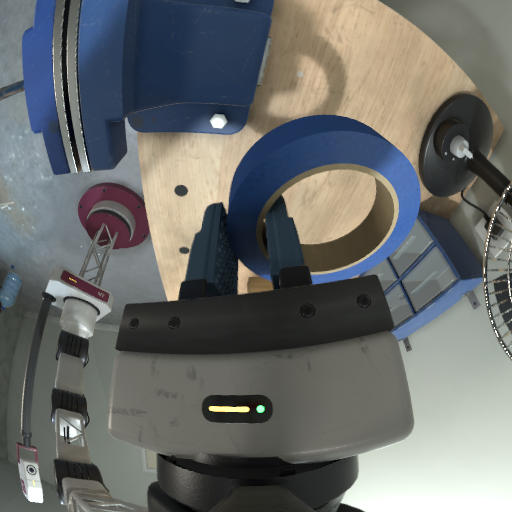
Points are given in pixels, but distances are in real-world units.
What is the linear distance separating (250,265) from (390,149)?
0.10 metres

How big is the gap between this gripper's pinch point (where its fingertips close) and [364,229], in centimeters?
7.9

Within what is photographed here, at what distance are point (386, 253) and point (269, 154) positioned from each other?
0.342 ft

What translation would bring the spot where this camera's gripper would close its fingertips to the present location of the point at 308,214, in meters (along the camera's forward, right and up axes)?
(0.200, 0.085, 0.045)

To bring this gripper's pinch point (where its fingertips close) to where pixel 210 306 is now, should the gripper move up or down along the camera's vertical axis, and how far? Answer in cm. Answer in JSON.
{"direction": "down", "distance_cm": 3.6}

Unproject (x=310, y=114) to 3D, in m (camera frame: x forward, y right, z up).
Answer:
(0.208, 0.062, 0.161)

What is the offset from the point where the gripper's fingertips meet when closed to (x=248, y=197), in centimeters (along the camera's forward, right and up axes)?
(-3.5, 0.0, 0.6)

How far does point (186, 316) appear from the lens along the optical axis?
68 millimetres

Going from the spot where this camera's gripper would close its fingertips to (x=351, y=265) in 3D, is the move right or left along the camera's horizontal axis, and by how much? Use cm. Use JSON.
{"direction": "right", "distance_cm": 6.9}

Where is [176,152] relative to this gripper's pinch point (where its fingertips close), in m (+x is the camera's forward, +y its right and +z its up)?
(0.096, -0.090, 0.102)

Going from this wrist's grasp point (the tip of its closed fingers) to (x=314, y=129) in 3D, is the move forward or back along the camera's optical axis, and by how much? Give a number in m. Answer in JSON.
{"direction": "back", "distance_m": 0.055}

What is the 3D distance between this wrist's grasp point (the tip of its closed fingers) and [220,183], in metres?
0.16

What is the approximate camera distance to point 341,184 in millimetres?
290

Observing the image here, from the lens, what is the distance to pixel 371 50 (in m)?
0.14

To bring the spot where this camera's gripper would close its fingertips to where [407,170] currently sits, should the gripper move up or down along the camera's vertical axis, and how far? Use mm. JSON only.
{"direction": "up", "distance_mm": 21}

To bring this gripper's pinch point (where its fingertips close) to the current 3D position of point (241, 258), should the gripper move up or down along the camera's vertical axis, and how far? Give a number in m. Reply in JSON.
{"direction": "down", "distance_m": 0.021}

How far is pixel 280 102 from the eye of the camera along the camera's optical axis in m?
0.20

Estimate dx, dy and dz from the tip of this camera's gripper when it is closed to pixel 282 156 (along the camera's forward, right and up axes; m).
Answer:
(-0.050, 0.014, 0.019)

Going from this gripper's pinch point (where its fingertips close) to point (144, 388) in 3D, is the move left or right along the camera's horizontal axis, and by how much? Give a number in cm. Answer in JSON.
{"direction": "left", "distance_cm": 3.1}
